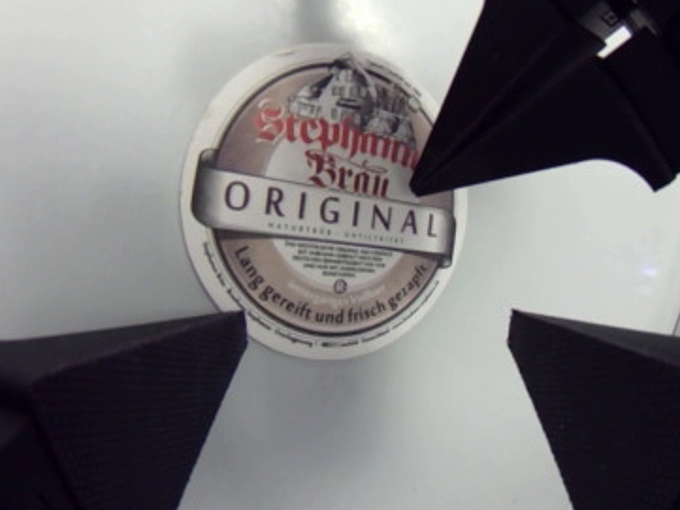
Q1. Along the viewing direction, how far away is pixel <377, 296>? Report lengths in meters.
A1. 0.144

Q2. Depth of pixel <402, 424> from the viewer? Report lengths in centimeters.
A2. 15.4

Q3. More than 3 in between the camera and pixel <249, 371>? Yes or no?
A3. Yes

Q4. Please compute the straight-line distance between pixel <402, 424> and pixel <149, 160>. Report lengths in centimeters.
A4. 12.6

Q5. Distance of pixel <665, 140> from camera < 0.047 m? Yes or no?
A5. No

